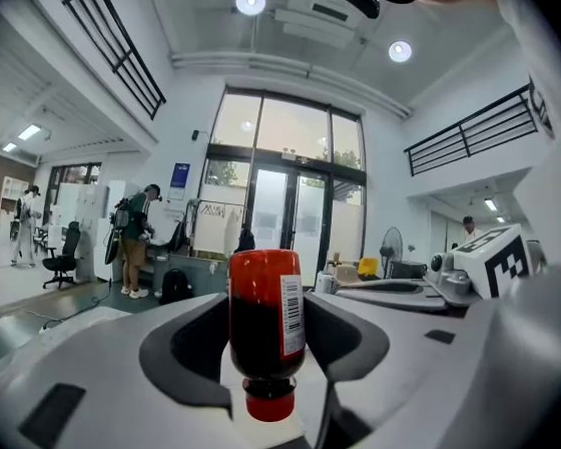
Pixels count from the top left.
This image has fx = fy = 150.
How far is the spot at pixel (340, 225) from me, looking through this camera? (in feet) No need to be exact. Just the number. 10
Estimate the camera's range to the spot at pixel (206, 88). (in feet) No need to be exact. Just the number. 8
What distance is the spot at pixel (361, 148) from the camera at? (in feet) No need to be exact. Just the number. 11
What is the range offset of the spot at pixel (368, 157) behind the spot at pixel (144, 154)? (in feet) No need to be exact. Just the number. 4
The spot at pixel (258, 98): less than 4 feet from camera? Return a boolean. False
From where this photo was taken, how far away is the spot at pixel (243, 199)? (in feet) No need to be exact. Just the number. 9
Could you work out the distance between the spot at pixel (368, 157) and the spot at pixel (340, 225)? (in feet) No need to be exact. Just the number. 6
